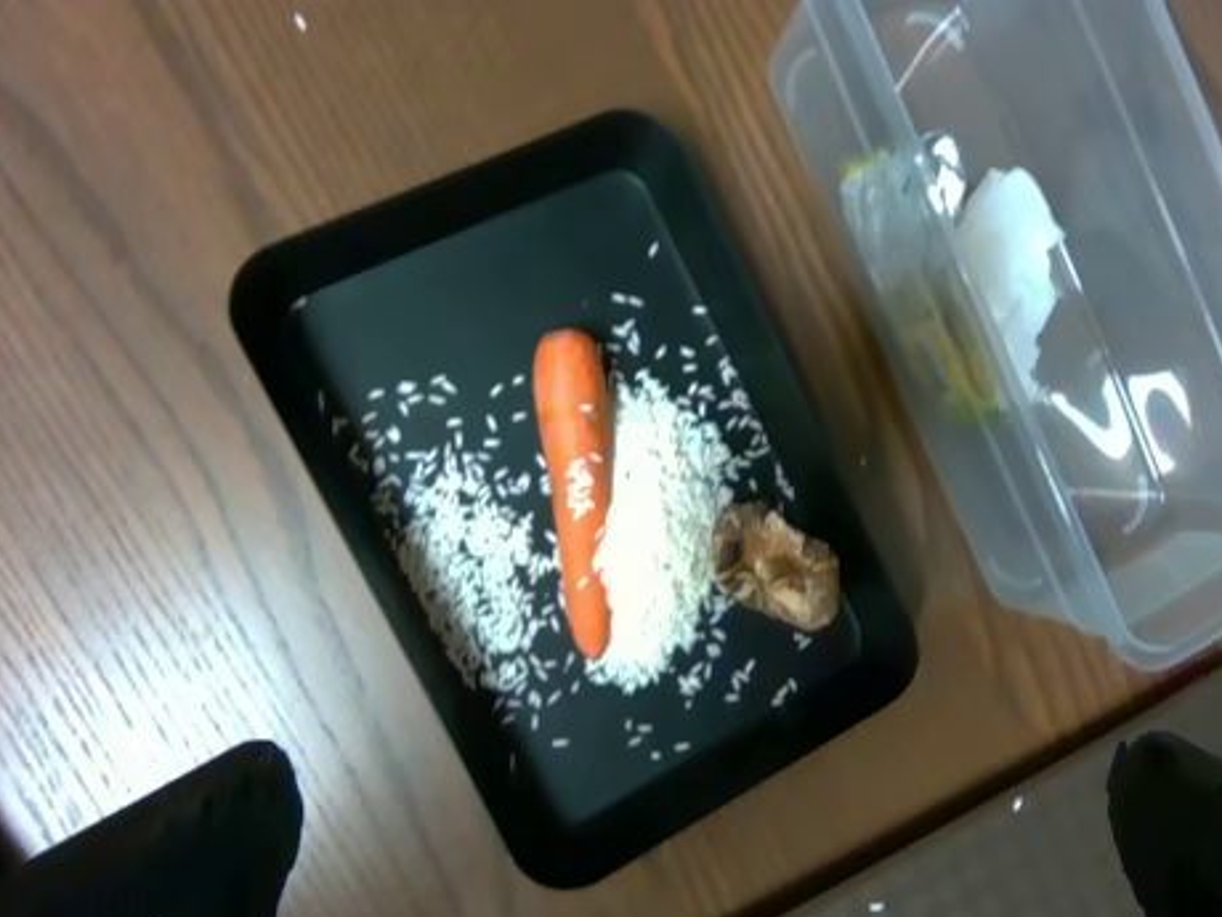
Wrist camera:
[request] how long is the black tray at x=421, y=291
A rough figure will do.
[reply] It comes to about 0.28m.
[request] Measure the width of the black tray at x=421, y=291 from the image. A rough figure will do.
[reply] Best guess: 0.20m.
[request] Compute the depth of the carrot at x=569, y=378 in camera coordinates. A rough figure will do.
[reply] Roughly 0.35m from the viewpoint.
